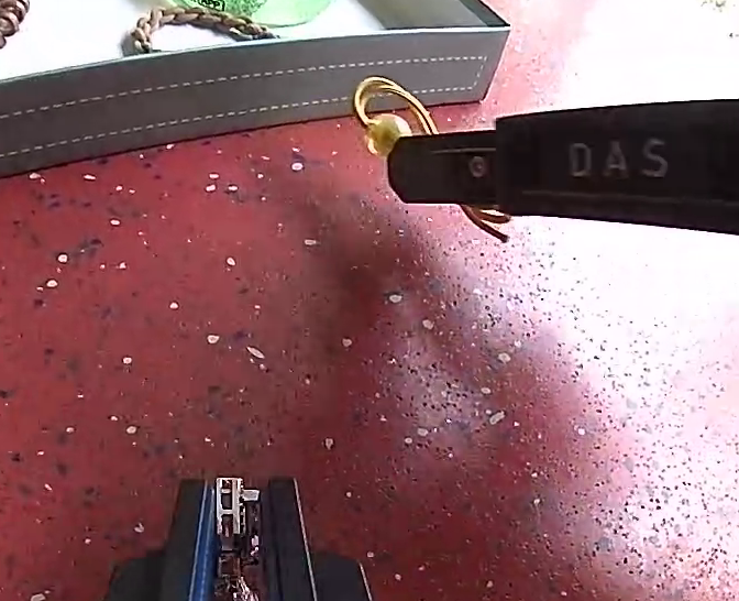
Give an estimate of the distance between the surface at (453,567) and the surface at (378,97). Give it in m. Round it. -> roughly 0.17 meters
How far away does the surface at (87,210) sit from the point where this was shot in m? Round it. -> roughly 0.18 meters
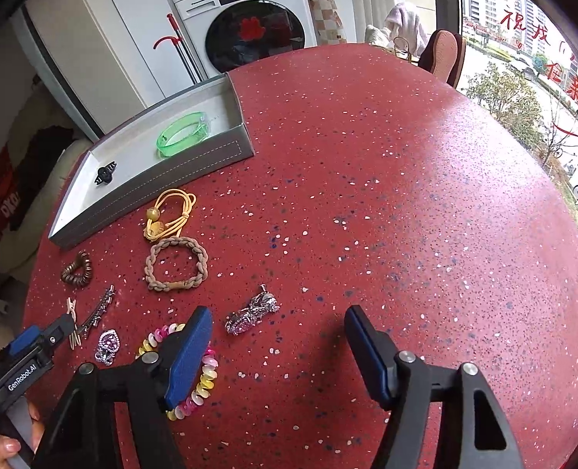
Give an estimate of the distance between the surface at (114,117) and the surface at (453,116). Give it in m. Round it. -> roughly 1.19 meters
How far away does the surface at (343,57) sit from the point where this was shot in m? Round it. -> roughly 0.34 meters
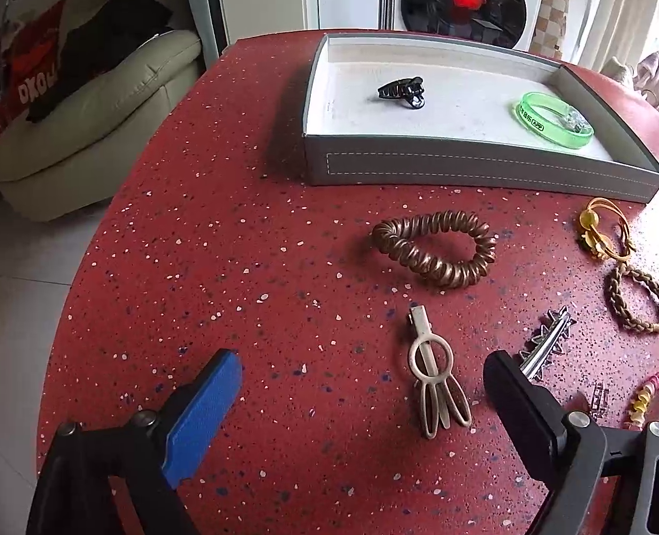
Give an estimate of the distance between the surface at (467,262) and the surface at (122,314). Give it in m. Round it. -> roughly 0.19 meters
How far away does the surface at (340,449) sit from the point where this was shot in m? Round it. -> roughly 0.11 meters
